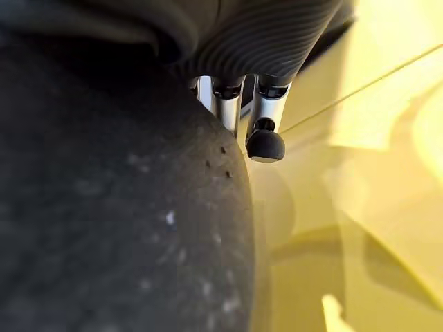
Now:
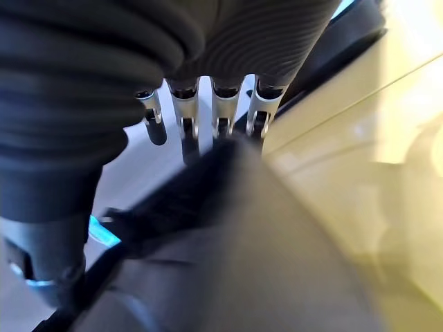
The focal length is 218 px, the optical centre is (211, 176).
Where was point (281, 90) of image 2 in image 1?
on the gripper
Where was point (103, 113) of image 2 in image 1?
on the gripper
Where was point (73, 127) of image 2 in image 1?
on the gripper
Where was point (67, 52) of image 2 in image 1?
on the gripper
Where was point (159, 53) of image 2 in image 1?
on the gripper
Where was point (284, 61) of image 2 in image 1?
on the gripper
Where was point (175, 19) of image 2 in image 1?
on the gripper
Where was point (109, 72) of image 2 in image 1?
on the gripper
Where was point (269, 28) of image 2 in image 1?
on the gripper
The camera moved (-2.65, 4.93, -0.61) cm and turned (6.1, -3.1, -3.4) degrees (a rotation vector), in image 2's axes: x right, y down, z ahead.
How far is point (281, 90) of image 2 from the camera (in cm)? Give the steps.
In image 1: it moves with the camera, so can't triangulate
Estimated depth ≈ 11.6 cm
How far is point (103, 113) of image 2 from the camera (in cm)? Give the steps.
In image 1: it moves with the camera, so can't triangulate
Estimated depth ≈ 4.2 cm
